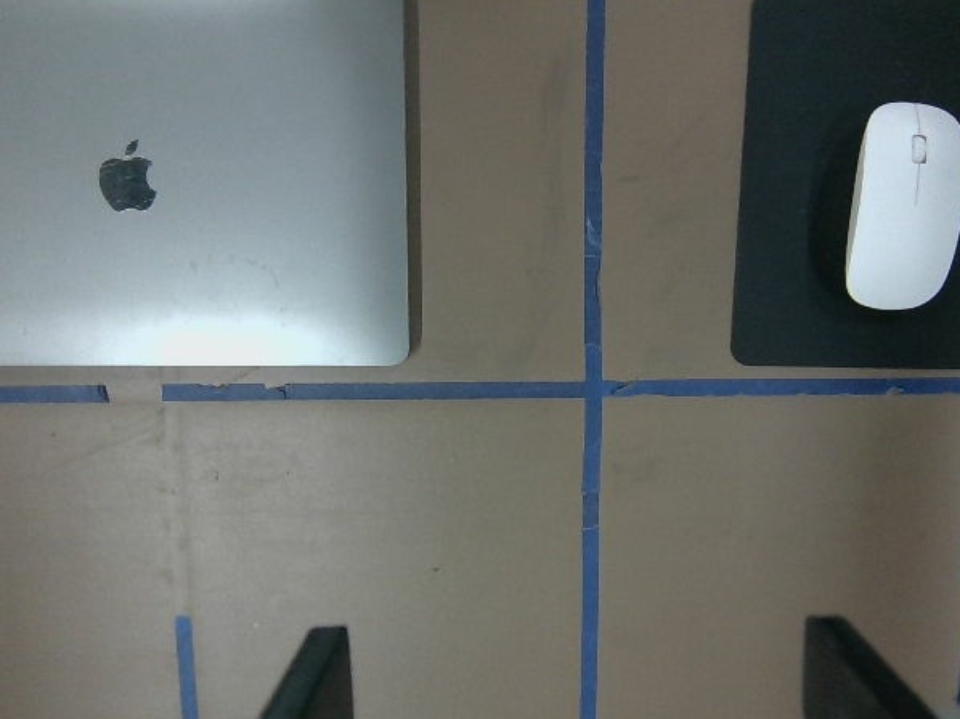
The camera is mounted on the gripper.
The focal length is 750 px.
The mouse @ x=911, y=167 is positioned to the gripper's right.
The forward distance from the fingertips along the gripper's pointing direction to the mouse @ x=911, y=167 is 0.25 meters.
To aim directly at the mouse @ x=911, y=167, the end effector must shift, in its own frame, up.
